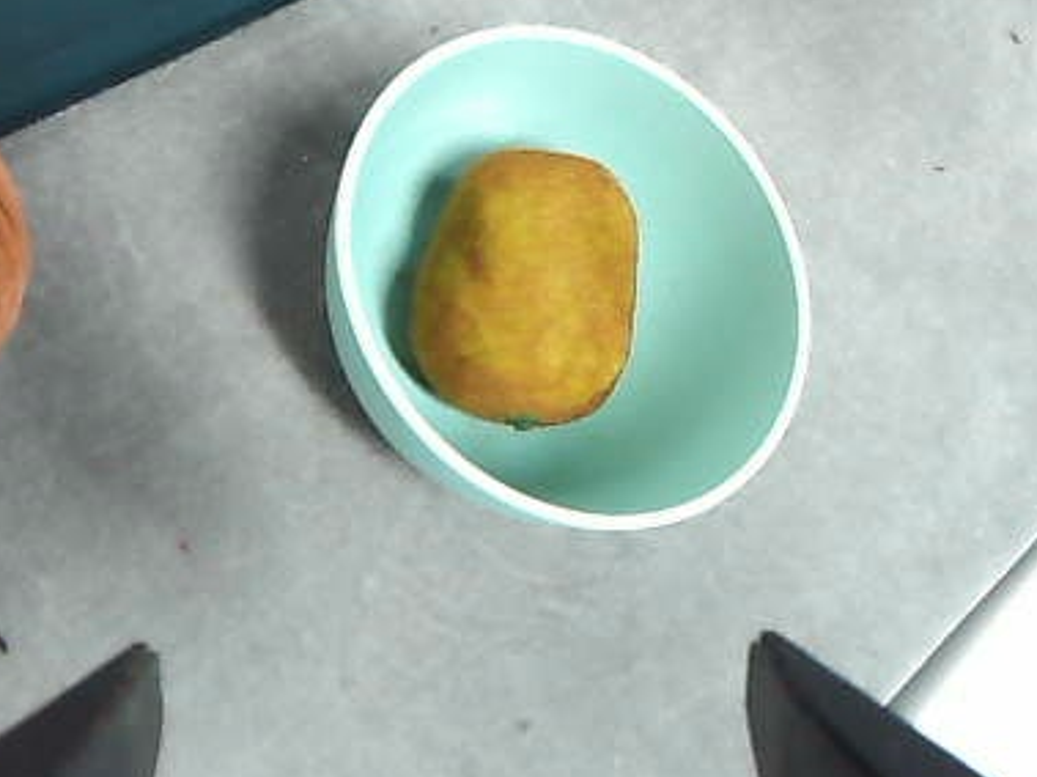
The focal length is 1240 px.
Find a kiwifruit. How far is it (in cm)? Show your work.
Pixel: (522, 289)
Edges: (506, 423), (546, 148)
Size in pixels = √((546 - 506)² + (423 - 148)²) = 278 px
True size ≈ 6.8 cm
Distance = focal length × true size / size in pixels = 1240 × 6.8 / 278 = 30.3 cm
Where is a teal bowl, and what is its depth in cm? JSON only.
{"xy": [731, 361], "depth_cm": 31.3}
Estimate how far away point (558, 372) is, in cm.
28.9
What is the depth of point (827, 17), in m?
0.41
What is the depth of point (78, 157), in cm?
30.0
